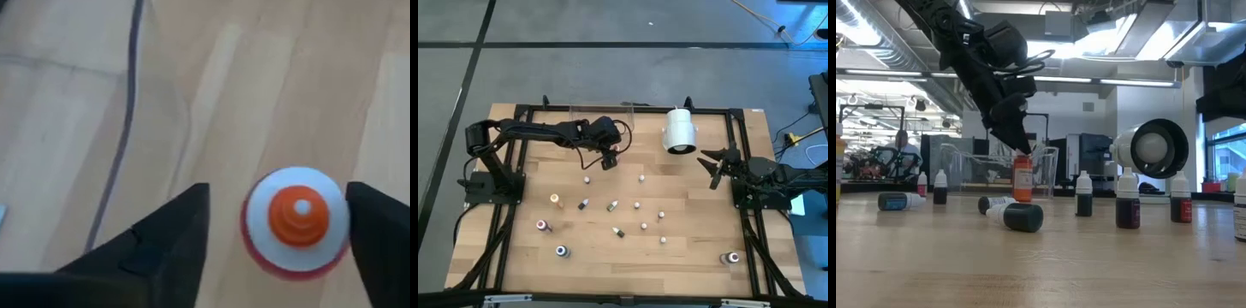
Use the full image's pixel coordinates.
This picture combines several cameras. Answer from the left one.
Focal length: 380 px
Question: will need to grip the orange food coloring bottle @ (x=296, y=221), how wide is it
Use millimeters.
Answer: around 28 mm

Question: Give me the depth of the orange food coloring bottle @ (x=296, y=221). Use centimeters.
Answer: around 9.4 cm

